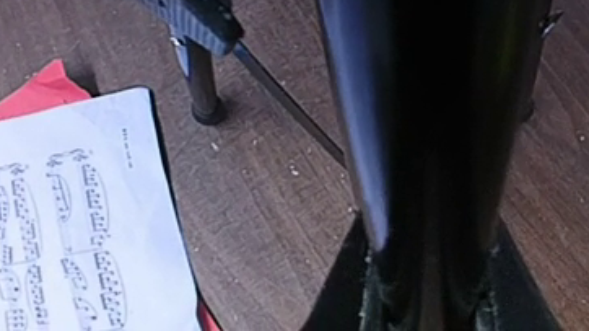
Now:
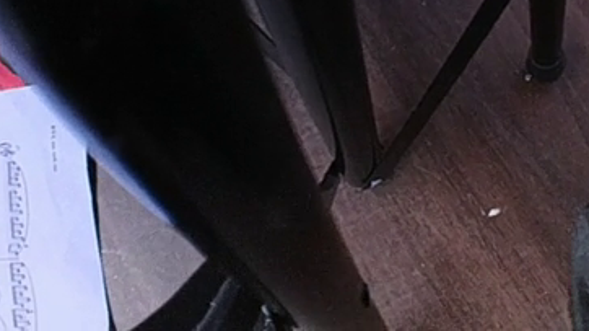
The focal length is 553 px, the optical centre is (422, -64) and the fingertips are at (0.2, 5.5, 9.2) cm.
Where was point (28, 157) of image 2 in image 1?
[102, 159]
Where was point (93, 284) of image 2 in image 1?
[177, 258]
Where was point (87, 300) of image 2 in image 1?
[172, 274]
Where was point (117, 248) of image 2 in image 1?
[197, 228]
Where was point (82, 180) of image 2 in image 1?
[158, 171]
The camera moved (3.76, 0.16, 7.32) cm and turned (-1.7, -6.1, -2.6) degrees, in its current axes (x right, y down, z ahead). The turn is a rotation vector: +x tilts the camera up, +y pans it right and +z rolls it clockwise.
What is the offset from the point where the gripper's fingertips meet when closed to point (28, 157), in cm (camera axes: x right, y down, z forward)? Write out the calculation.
Same point in image 1: (102, 159)
Lens distortion: too large to triangulate
Depth by eye ≈ 21.3 cm
Right of the camera ≈ -19.8 cm
Down from the camera ≈ 11.1 cm
Offset = (right, down, depth) - fingertips = (-19.8, 11.1, 21.3) - (0.2, 5.5, 9.2) = (-20.0, 5.6, 12.1) cm
Would the fingertips close on that exact spot? no
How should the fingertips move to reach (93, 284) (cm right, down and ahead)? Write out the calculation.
Same point in image 1: (177, 258)
Lens distortion: too large to triangulate
Depth by eye ≈ 18.3 cm
Right of the camera ≈ -14.8 cm
Down from the camera ≈ 15.6 cm
Offset = (right, down, depth) - fingertips = (-14.8, 15.6, 18.3) - (0.2, 5.5, 9.2) = (-15.0, 10.1, 9.1) cm
Would the fingertips close on that exact spot? no
